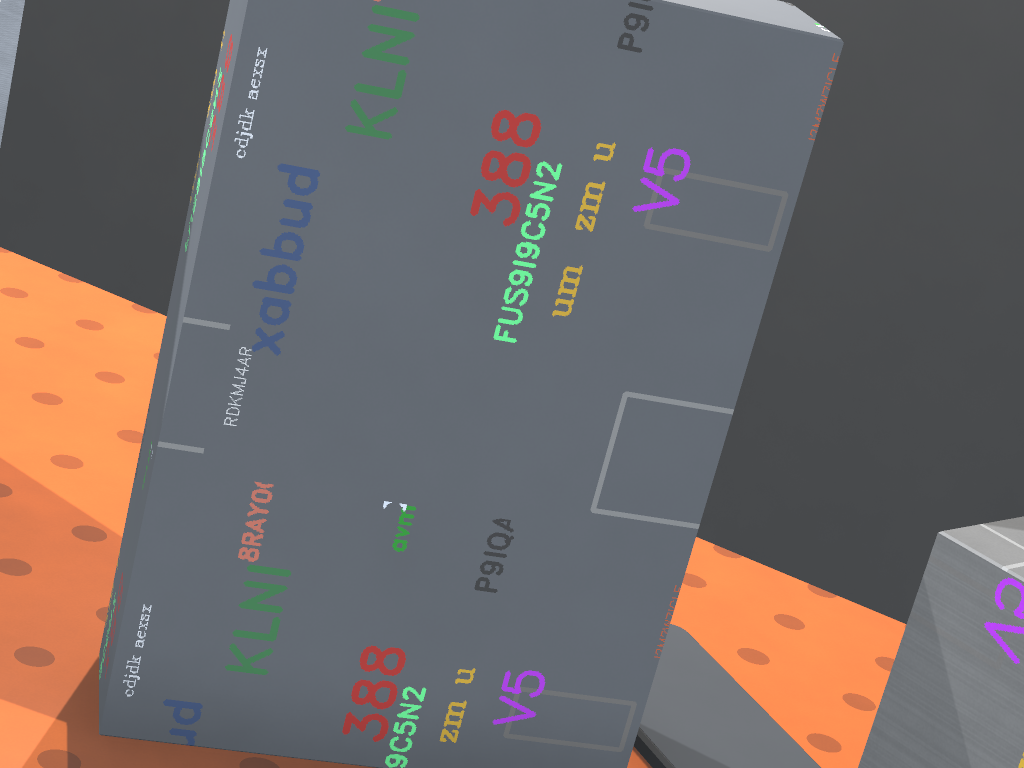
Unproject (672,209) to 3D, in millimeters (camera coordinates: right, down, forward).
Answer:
(53, -57, 701)

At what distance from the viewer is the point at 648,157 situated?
69.3cm

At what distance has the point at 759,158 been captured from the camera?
2.297 ft

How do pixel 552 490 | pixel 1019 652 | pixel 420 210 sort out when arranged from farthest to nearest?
pixel 552 490 → pixel 420 210 → pixel 1019 652

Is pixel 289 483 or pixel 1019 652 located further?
pixel 289 483

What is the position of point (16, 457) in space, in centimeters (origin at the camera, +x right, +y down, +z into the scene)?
(-21.6, 3.2, 93.2)

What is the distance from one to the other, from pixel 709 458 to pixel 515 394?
7.4 cm

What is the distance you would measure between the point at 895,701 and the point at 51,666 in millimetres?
305

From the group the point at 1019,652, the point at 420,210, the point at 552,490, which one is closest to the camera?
the point at 1019,652

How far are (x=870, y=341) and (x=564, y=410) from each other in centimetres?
48.1

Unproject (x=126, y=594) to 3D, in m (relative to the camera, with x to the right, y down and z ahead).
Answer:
(-0.130, 0.071, 0.722)

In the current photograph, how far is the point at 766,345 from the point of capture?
1.194 metres

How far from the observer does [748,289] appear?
0.717 m

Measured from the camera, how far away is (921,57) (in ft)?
3.686

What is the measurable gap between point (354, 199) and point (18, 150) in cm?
76.4

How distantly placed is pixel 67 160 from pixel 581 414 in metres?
0.737

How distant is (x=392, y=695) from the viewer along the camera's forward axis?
0.751m

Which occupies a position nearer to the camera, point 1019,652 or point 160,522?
point 1019,652

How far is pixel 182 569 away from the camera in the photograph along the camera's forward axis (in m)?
0.719

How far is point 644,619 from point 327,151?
0.207m

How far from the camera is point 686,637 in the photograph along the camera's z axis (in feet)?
2.977

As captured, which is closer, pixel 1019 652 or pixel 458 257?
pixel 1019 652

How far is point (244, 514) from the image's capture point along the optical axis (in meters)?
0.715
